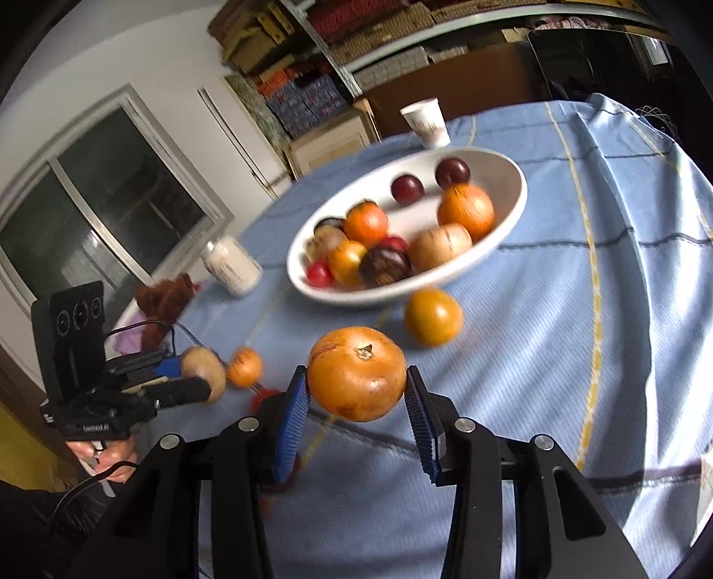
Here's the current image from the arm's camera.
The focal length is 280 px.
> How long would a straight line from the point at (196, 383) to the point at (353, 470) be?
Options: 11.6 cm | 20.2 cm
11.6 cm
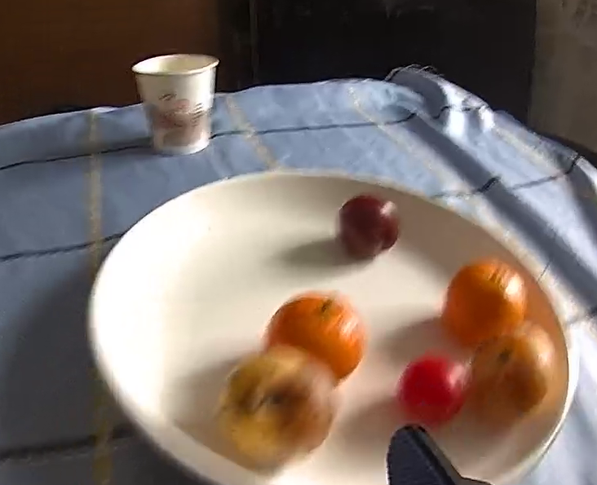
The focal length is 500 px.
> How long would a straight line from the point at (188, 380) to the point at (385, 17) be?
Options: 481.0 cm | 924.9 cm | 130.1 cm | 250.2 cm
130.1 cm
